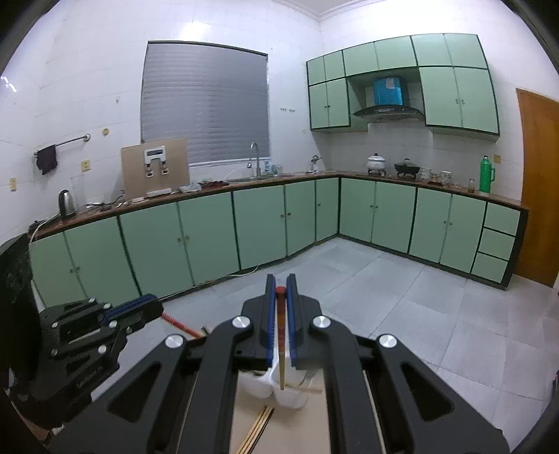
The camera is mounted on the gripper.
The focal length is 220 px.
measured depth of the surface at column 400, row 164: 1.94 meters
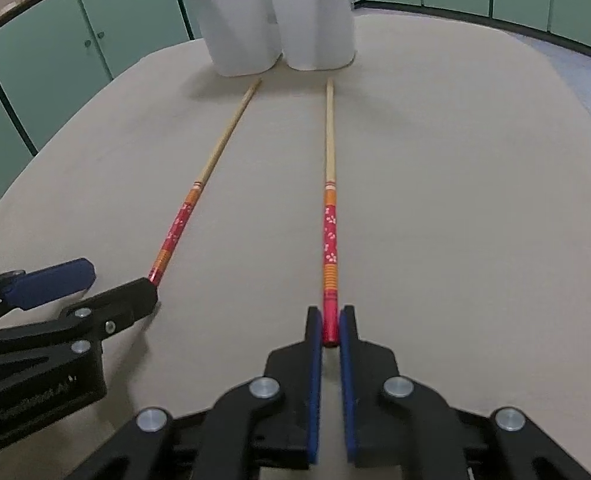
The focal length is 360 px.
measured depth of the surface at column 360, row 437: 0.07 meters
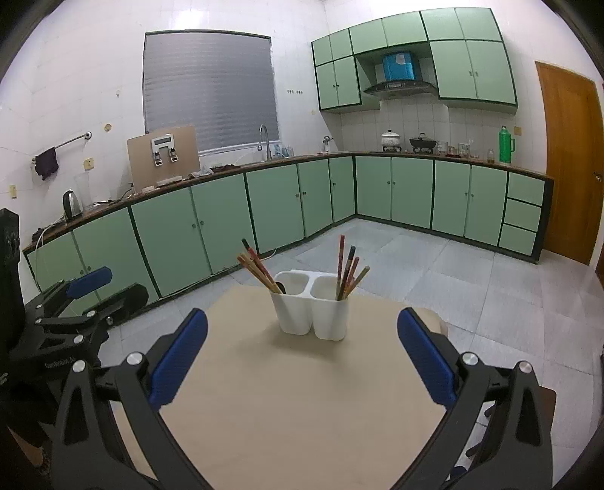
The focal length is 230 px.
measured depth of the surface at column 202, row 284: 1.65 meters
